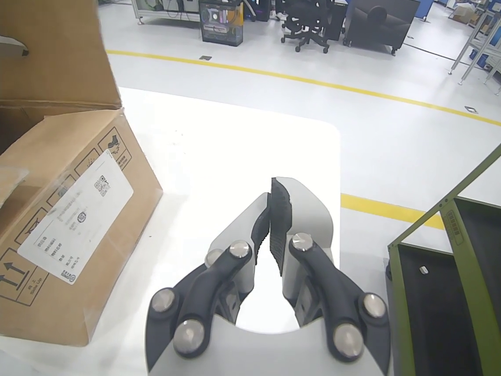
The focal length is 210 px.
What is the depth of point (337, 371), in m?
0.053
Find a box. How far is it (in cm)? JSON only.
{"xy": [81, 191], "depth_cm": 21.8}
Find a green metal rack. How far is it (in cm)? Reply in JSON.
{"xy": [477, 331], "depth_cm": 44.9}
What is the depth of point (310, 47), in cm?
273.9
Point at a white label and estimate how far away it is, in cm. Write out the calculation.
Location: (61, 244)
Edges: (44, 269), (115, 161)
Apparent size = sqrt((115 - 44)**2 + (269 - 161)**2) = 129 px
Physical size ~ 13.2 cm
Depth = focal length * physical size / apparent size = 210 * 13.2 / 129 = 21.5 cm
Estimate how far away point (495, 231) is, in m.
0.585
